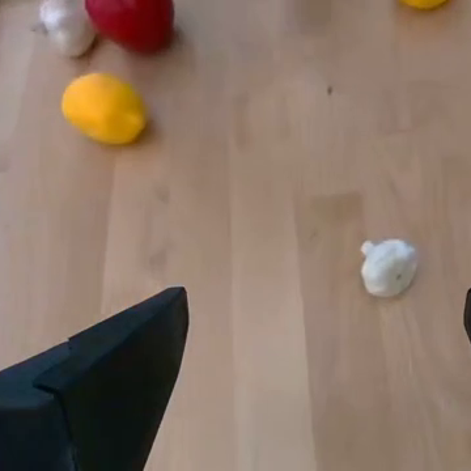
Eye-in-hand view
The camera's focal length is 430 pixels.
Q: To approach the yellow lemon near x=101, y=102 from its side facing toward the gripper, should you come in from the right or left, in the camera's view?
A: Right
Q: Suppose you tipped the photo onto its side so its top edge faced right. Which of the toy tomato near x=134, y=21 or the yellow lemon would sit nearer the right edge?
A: The toy tomato
